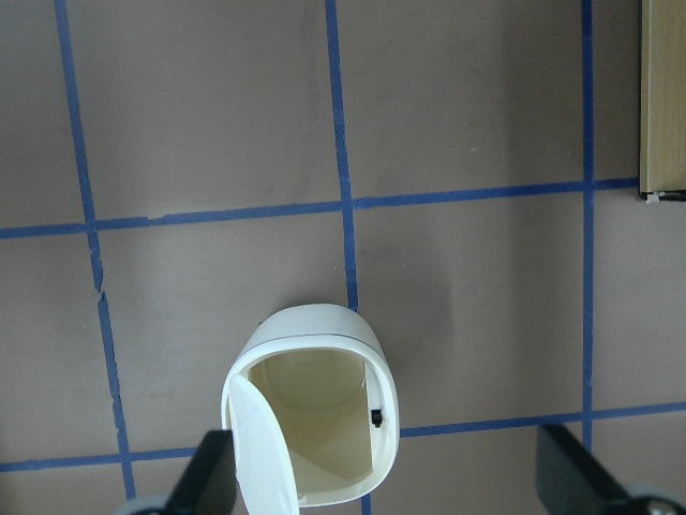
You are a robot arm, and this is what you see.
Give the depth of pixel (433, 320) relative to the camera. 494 millimetres
Say the depth of pixel (363, 178). 469 millimetres
Determine the additional camera distance of pixel (530, 227) over pixel (385, 454). 113 millimetres
Tell me the distance from the viewpoint to pixel (217, 350). 491 millimetres
Estimate how far from the lens pixel (229, 350) is. 492 millimetres
